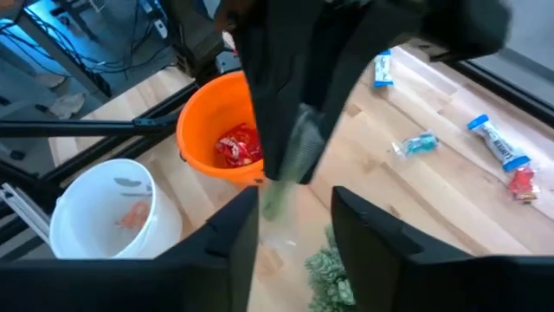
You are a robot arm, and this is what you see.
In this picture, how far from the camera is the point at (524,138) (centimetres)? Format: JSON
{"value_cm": 42.6}

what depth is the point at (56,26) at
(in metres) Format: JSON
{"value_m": 2.253}

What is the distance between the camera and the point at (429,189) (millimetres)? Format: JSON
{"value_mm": 414}

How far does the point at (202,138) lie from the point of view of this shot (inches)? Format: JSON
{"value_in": 16.7}

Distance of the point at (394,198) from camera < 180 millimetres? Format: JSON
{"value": false}

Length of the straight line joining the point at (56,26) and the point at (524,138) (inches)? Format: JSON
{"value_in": 117.9}

